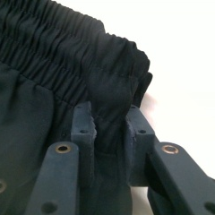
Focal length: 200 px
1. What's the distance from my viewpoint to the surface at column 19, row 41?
5.7 in.
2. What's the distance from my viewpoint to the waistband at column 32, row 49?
5.7 in.
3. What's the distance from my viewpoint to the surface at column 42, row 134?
4.6 in.
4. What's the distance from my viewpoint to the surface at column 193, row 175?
2.3 in.
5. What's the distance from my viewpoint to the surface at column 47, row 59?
5.6 in.
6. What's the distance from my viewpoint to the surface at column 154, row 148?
2.8 in.
